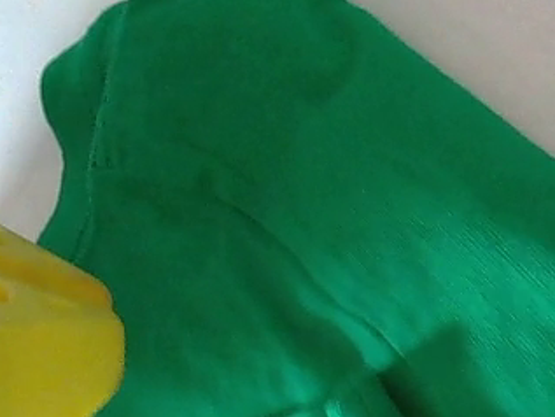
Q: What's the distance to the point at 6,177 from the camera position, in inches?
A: That's 10.1 in.
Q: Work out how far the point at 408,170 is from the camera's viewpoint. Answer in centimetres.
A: That's 15.0 cm.
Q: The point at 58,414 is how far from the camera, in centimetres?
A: Roughly 11.6 cm from the viewpoint.
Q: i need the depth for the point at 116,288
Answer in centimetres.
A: Roughly 20.1 cm.
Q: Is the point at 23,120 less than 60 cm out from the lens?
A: yes
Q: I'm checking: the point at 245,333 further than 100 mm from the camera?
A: yes
